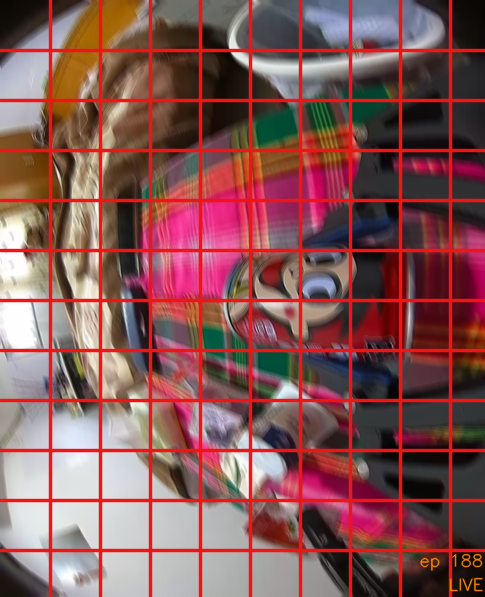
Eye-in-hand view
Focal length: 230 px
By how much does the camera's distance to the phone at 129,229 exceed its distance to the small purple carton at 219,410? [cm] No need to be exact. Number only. 11
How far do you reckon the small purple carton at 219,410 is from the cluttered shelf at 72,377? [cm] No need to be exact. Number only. 248
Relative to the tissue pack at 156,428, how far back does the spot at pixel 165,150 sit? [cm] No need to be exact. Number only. 11
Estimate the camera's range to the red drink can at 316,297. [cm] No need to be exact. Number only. 8
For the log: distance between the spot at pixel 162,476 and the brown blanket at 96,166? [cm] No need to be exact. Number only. 103
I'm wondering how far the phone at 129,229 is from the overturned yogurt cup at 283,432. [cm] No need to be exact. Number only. 33
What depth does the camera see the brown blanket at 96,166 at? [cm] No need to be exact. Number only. 51
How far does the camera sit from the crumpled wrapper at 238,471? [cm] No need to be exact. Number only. 20
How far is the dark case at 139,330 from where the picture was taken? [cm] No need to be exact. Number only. 32
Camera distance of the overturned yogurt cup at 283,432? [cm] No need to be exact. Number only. 15
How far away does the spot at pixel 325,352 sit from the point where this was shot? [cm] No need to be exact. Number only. 9
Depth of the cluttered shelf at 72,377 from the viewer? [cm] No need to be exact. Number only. 178
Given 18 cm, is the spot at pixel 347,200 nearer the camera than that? yes
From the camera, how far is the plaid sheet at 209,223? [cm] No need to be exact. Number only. 21
